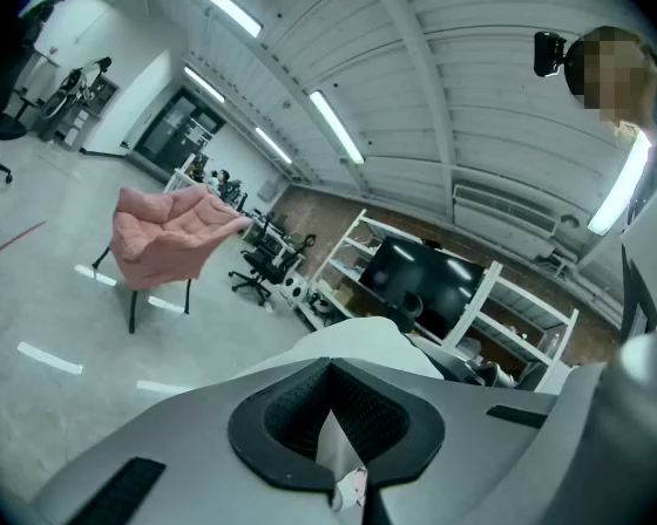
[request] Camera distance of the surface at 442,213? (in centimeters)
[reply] It's about 288.9 centimeters away.
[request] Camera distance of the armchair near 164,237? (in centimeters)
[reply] It's about 66.3 centimeters away.
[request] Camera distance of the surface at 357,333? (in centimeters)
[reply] It's about 17.0 centimeters away.
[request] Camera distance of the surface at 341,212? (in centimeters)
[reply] It's about 413.2 centimeters away.
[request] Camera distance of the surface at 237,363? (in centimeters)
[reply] It's about 107.2 centimeters away.
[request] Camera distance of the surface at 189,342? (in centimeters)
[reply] It's about 92.7 centimeters away.
